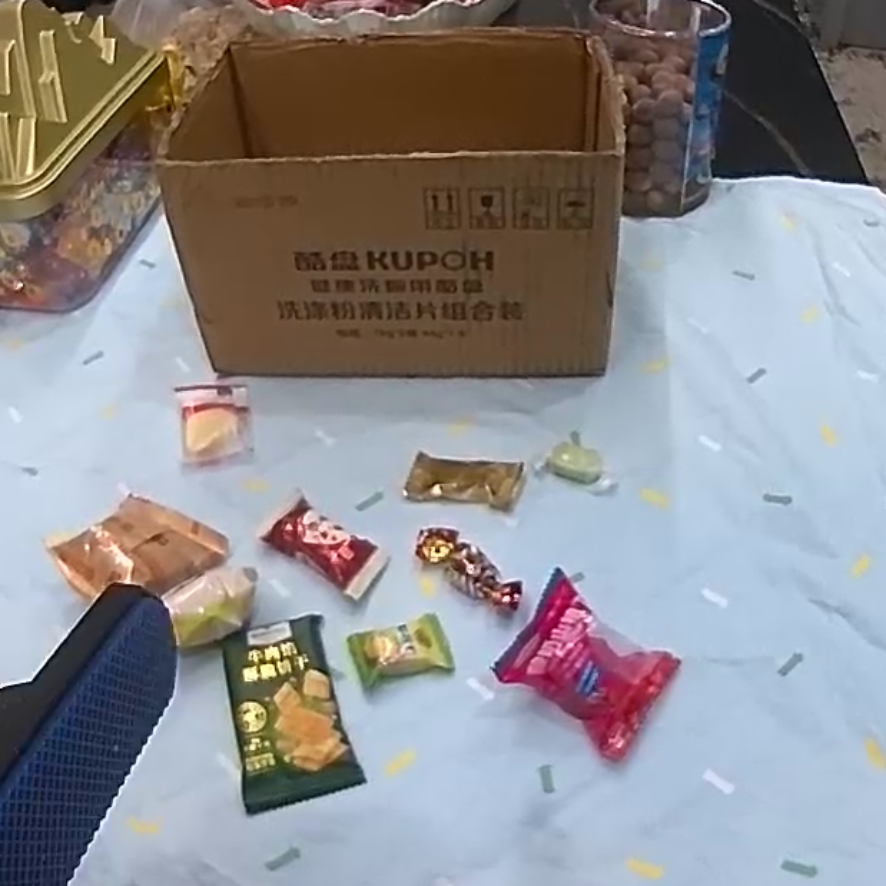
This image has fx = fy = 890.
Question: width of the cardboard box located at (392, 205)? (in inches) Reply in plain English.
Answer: I'd estimate 9.0 inches.

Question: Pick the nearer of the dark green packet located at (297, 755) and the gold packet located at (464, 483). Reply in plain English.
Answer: That's the dark green packet.

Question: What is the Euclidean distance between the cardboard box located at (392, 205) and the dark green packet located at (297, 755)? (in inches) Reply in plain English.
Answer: About 10.2 inches, straight-line.

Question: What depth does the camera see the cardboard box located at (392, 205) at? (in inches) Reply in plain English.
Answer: The cardboard box located at (392, 205) sits about 16.6 inches away.

